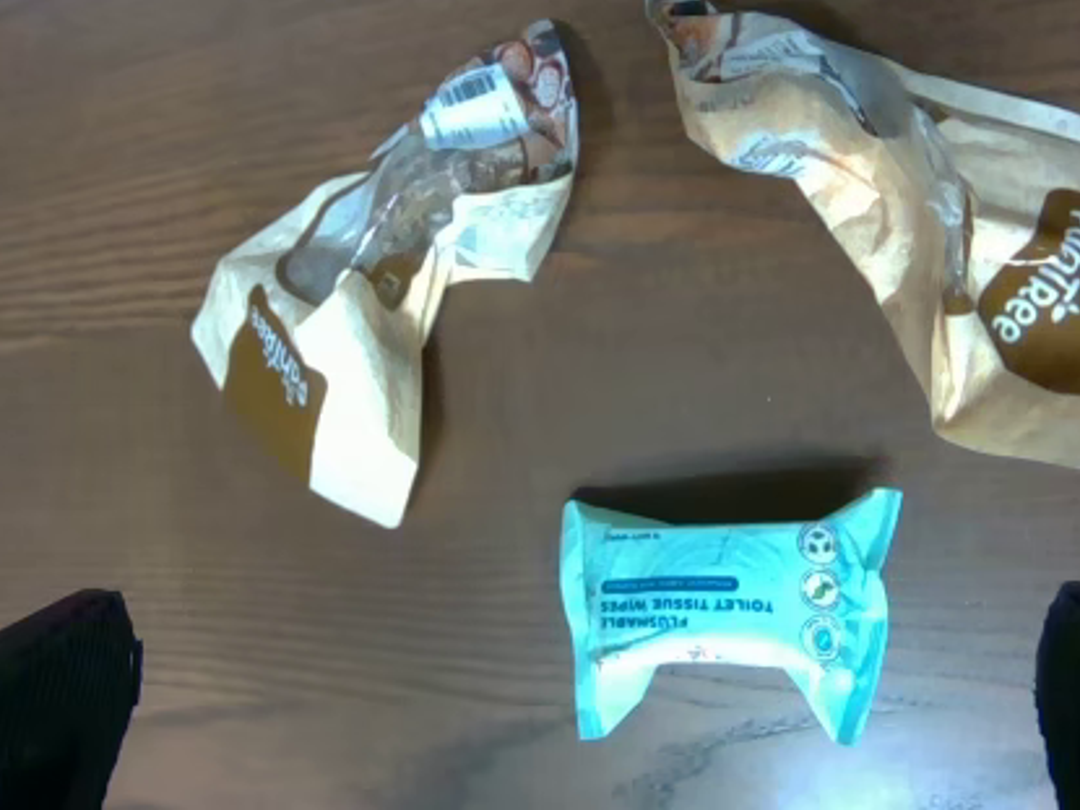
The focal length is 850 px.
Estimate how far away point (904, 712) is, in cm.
30.7
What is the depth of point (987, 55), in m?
0.319
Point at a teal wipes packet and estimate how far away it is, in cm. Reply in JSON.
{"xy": [750, 592], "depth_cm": 28.4}
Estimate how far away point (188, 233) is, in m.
0.425
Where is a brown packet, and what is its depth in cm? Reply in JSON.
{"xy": [324, 300], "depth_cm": 33.8}
